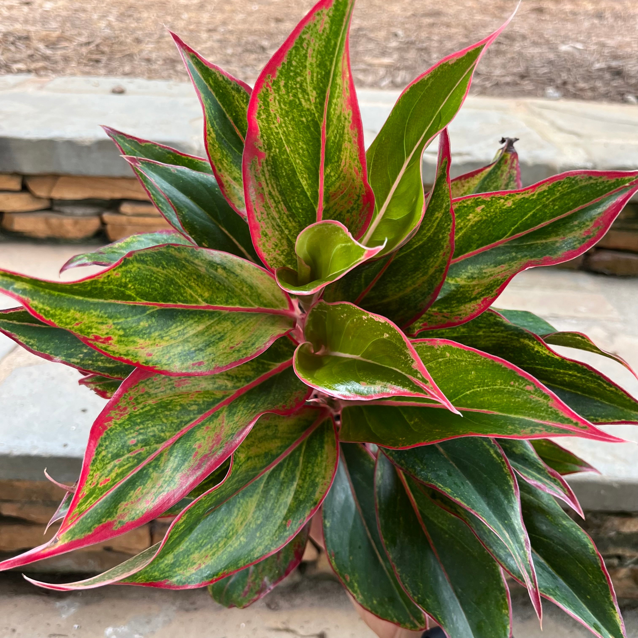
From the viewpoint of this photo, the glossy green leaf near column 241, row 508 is 53.9cm away.
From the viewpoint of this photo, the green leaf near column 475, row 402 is 45.3cm away.
